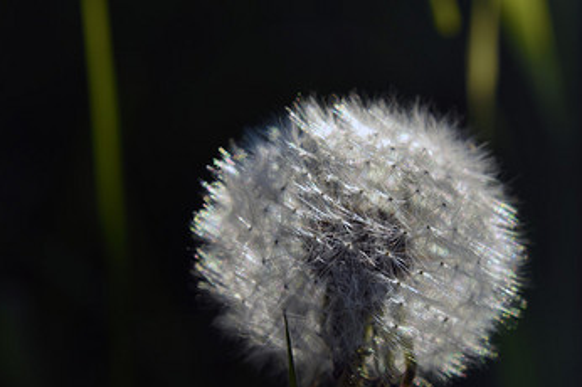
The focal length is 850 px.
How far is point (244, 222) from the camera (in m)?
0.117
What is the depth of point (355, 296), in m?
0.110
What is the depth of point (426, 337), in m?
0.116
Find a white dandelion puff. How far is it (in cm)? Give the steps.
Position in the image: (360, 244)
Edges: (206, 201), (518, 285)
Size in the image = √((518 - 206)² + (285 - 201)²) = 323 px
Actual size ≈ 4.4 cm
Depth = focal length × actual size / size in the image = 850 × 4.4 / 323 = 11.6 cm
